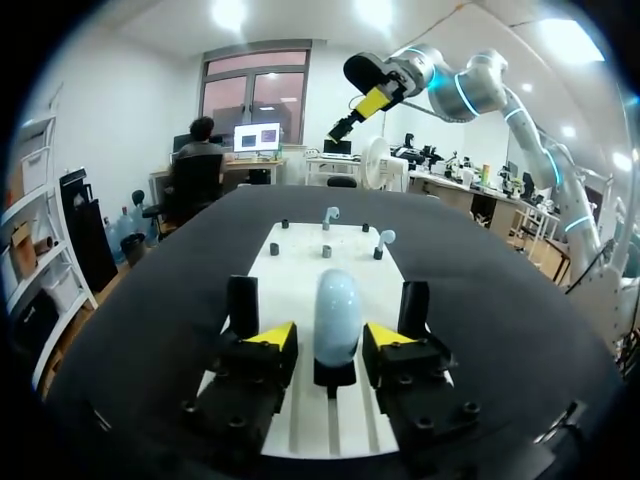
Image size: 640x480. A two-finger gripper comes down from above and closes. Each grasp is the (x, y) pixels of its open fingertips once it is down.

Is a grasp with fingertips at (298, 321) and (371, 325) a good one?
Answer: Yes

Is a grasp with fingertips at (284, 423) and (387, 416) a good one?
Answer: No

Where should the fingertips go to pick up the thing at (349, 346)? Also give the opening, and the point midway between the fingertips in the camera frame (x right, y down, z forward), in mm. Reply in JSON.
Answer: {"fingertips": [[293, 337], [377, 339]], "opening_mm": 45, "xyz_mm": [3, 50, 102]}

